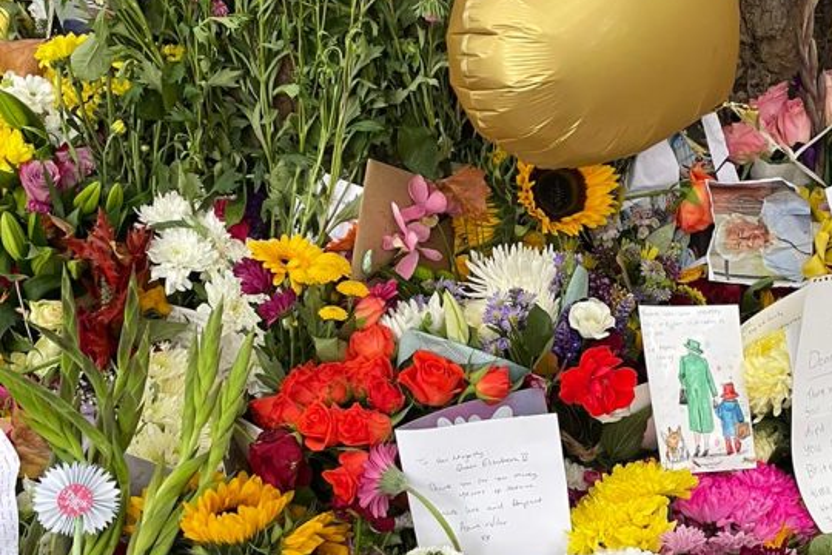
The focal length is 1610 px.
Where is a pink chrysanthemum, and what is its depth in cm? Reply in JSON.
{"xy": [749, 503], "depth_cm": 146.5}
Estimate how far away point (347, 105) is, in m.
1.658
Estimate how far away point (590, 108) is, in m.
1.480
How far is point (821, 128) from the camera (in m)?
1.757
